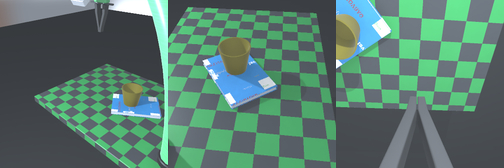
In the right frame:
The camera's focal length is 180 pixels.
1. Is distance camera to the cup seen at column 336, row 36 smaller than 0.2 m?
No.
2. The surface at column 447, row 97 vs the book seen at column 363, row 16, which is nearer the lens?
book seen at column 363, row 16
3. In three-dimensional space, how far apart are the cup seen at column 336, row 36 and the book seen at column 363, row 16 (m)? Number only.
0.08
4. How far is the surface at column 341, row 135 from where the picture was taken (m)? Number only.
1.61
